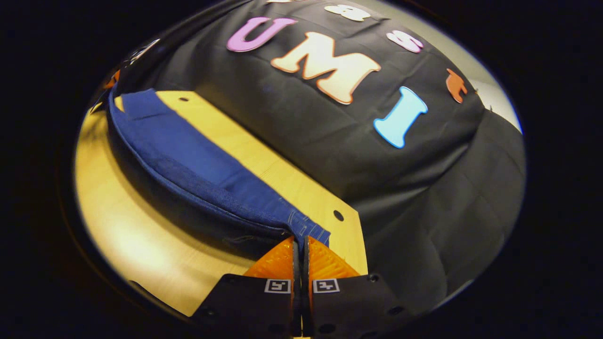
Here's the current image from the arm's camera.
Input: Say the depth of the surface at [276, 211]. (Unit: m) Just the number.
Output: 0.349
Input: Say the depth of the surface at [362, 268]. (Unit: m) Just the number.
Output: 0.357
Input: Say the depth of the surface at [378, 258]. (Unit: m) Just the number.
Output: 0.606
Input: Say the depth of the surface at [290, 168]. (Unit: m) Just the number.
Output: 0.576
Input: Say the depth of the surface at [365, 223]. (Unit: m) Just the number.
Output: 0.738
